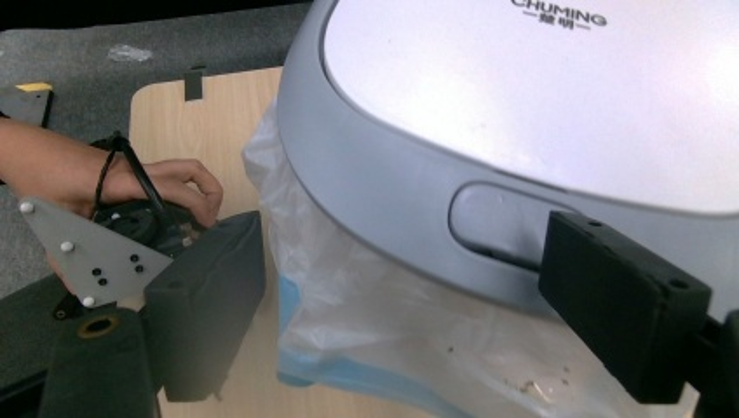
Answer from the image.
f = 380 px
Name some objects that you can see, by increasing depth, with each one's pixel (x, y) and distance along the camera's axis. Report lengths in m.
1. clear plastic bag: [352, 317], 0.143 m
2. clear plastic bag: [121, 53], 1.376 m

